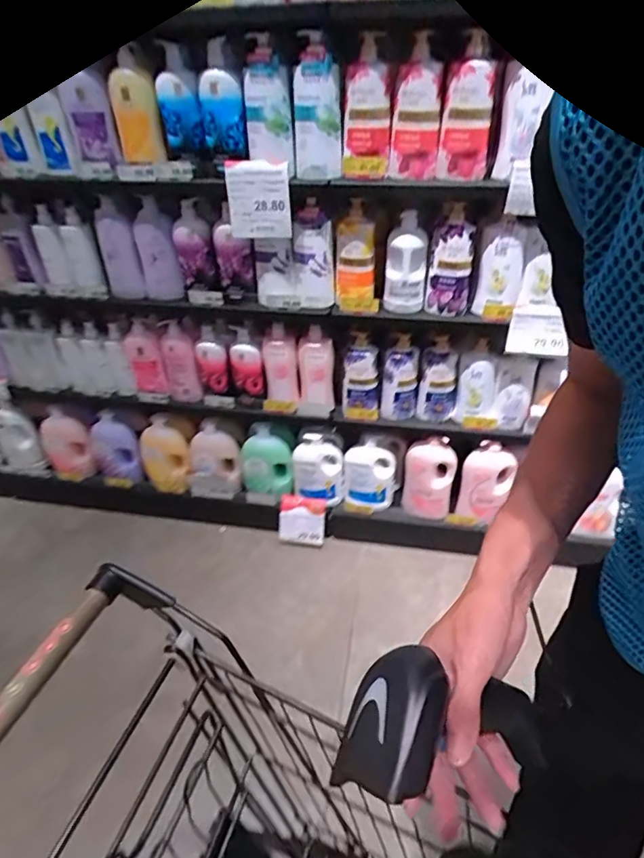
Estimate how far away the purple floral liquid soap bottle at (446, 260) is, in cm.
121.6
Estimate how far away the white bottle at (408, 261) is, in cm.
122.9
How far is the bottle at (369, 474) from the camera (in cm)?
163.0
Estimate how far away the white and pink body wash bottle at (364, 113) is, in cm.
104.0
